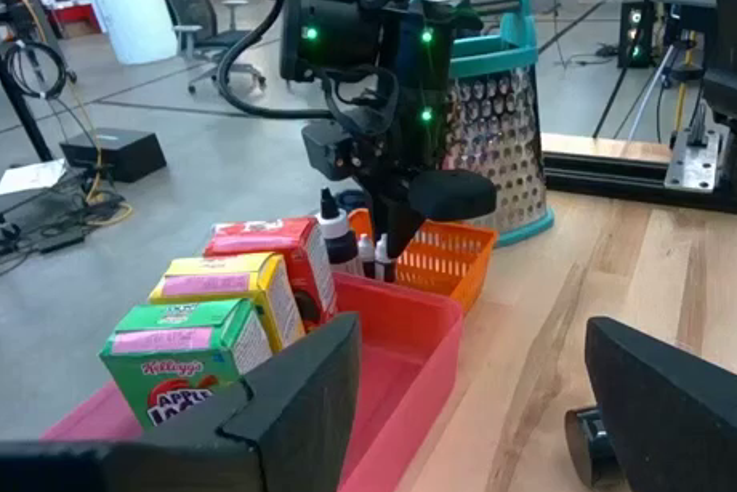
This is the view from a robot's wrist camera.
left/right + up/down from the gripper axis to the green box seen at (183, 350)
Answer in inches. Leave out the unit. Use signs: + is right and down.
-5.4, 3.4
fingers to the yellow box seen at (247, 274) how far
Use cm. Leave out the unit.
23.3
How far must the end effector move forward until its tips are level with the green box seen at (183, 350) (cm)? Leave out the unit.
13.6
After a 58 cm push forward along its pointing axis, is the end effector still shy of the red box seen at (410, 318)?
no
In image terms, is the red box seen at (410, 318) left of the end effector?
yes
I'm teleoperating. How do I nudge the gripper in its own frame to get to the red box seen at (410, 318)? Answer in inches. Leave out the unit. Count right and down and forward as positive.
-0.9, 5.2, 10.1
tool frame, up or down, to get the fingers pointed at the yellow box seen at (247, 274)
down
